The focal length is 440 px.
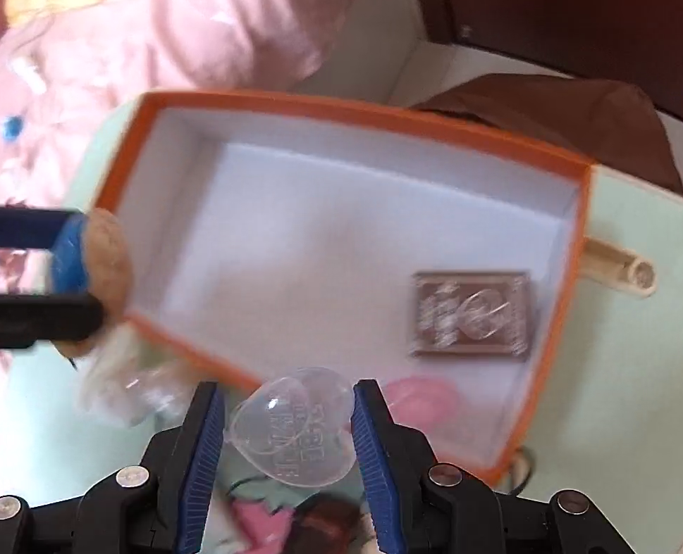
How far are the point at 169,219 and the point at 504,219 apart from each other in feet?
0.686

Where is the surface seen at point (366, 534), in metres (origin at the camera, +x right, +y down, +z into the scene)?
(0.016, 0.132, 0.195)

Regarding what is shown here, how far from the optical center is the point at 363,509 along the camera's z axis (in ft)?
0.653

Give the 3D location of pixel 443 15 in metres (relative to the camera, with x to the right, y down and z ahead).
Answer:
(0.240, -0.565, 0.806)

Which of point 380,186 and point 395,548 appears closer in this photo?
point 395,548

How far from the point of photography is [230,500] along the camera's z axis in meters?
0.221

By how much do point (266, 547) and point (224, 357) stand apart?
11.5 cm

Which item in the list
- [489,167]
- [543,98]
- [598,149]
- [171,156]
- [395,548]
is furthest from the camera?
[543,98]

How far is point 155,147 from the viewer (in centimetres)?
24.3

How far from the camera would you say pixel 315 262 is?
0.238 meters

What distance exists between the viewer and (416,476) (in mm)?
80

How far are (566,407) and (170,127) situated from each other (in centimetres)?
27.8

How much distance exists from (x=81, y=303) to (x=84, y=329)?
1.0cm

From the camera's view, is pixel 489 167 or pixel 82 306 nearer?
pixel 82 306

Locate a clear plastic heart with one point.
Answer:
(290,433)

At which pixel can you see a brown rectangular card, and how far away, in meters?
[474,317], 0.188 meters

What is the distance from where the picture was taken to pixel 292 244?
0.245m

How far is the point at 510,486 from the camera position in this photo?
18.3 centimetres

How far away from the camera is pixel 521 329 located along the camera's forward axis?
0.182 m
